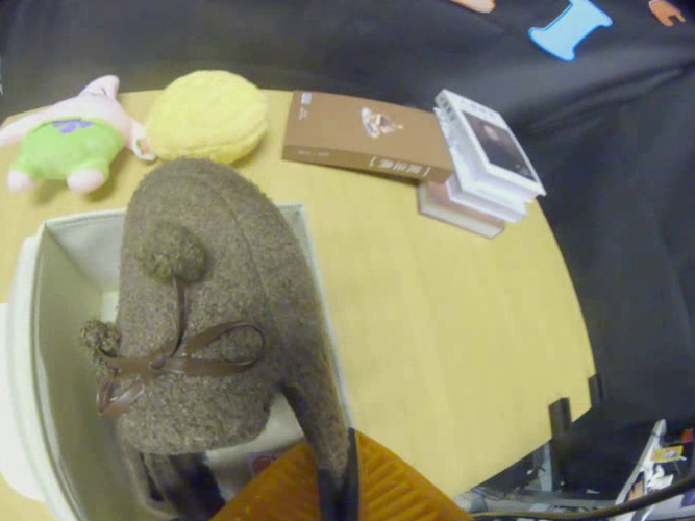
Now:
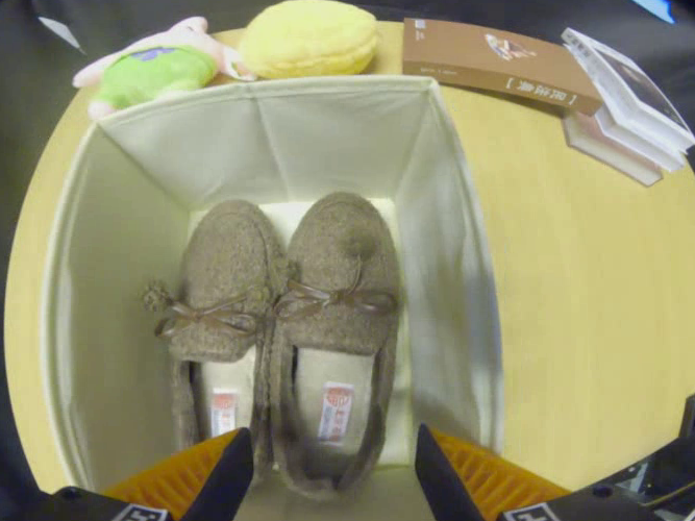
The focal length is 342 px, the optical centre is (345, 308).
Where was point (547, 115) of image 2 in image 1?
[404, 185]
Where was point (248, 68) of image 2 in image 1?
[150, 147]
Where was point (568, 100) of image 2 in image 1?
[422, 172]
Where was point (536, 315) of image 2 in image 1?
[390, 360]
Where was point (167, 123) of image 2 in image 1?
[101, 225]
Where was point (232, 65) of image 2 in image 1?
[137, 142]
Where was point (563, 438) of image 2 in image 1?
[433, 453]
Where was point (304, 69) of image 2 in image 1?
[199, 155]
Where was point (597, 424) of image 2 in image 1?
[462, 439]
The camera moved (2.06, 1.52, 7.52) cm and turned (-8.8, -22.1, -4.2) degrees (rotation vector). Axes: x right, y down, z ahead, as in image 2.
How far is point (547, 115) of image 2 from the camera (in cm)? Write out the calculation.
In image 1: (404, 185)
Lens distortion: too large to triangulate
Estimated depth ~ 33.6 cm
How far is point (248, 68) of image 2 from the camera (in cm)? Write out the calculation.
In image 1: (150, 147)
Lens distortion: too large to triangulate
Estimated depth ~ 28.3 cm
